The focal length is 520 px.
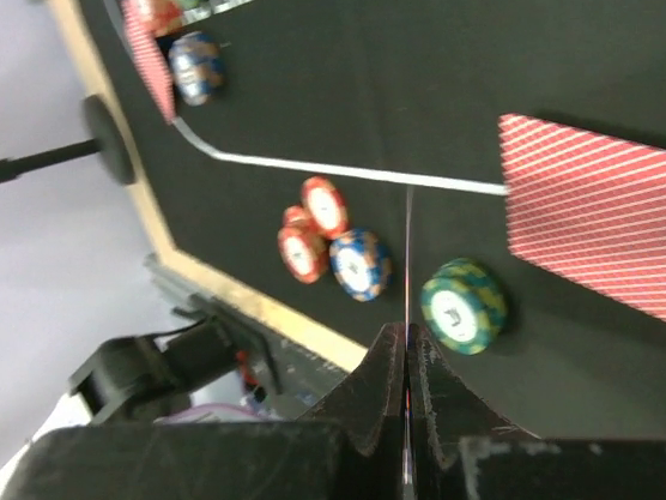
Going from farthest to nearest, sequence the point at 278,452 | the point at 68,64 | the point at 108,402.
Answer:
the point at 68,64, the point at 108,402, the point at 278,452

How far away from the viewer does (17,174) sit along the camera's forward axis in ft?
2.095

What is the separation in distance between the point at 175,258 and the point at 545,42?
1.968 ft

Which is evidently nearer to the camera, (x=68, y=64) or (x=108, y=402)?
(x=108, y=402)

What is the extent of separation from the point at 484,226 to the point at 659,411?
0.331 feet

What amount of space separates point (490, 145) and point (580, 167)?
4.4 cm

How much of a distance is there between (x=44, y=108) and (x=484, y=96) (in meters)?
0.703

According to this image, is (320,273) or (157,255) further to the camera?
(157,255)

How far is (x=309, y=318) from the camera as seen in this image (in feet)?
1.376

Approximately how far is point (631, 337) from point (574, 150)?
7.4 centimetres

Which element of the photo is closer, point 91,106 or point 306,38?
point 306,38

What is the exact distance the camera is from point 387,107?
9.50 inches

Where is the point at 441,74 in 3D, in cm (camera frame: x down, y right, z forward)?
(-7.0, 4.4, 20.6)

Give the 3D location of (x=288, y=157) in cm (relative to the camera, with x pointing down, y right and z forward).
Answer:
(-5.8, -2.7, 34.0)

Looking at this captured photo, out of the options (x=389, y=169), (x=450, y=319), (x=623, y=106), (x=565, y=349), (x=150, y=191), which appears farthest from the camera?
(x=150, y=191)

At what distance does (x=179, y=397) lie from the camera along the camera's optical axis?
0.539m

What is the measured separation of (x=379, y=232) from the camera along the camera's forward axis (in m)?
0.288

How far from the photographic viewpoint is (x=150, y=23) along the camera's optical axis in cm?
38.6

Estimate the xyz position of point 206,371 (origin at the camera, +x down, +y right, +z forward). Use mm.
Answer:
(128, -130, 567)

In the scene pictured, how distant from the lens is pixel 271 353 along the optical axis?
0.524 m

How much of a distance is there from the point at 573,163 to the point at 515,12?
0.054m

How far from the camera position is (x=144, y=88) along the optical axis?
51.2 cm

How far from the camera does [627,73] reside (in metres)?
0.145
